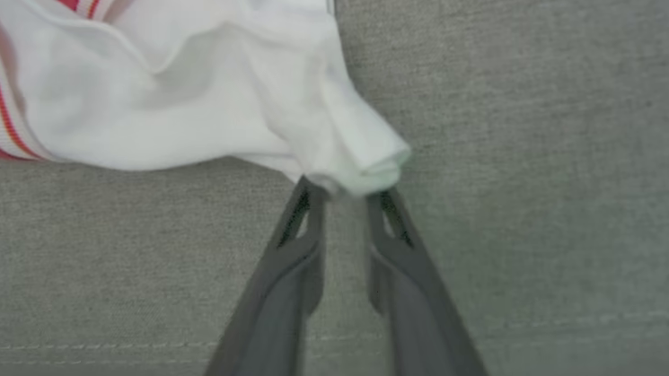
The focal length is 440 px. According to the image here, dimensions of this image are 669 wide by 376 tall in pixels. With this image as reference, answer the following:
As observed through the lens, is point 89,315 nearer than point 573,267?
No

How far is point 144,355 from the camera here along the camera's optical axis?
0.158m

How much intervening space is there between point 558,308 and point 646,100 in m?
0.064

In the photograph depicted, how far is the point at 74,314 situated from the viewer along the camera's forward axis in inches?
6.33

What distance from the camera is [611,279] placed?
126 millimetres

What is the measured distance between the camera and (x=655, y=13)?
11.4 centimetres

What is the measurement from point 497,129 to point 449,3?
3.9 cm

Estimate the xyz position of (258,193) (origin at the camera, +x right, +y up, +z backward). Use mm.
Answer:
(-24, -1, -138)

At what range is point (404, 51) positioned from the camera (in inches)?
5.06

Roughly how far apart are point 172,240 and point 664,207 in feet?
0.496

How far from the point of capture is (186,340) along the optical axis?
14.9 cm

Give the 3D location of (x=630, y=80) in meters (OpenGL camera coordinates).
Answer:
(0.082, 0.030, -0.118)

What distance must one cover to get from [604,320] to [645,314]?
0.036 feet

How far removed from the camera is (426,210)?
0.134 meters

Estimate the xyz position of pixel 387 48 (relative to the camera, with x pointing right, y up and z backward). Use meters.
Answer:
(0.016, 0.042, -0.129)

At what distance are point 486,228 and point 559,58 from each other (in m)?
0.053

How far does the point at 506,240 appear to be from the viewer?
0.428 ft

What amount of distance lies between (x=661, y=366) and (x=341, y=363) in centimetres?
9.3

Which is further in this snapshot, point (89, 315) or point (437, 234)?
point (89, 315)

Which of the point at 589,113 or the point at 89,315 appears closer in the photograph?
the point at 589,113

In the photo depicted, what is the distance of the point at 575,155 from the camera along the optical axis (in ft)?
0.404
